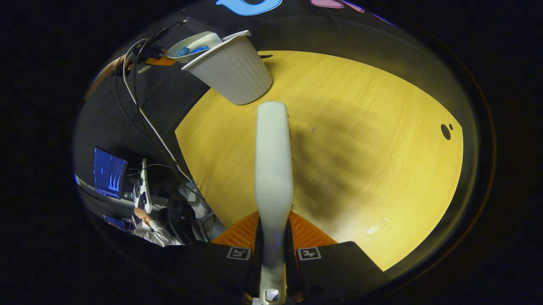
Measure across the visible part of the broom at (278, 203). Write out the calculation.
Real size ≈ 2.7 cm
Opposite edges: (256, 203), (292, 203)
Apparent size = 292 − 256 = 36 px
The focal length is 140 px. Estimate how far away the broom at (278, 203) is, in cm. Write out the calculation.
Distance from the camera = focal length × real size ÷ apparent size = 140 × 2.7 ÷ 36 = 10.5 cm
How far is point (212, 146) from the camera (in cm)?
32.7
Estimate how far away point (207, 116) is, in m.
0.38
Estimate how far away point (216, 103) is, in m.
0.39
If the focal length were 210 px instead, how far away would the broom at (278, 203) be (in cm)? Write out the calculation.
Distance from the camera = focal length × real size ÷ apparent size = 210 × 2.7 ÷ 36 = 15.8 cm
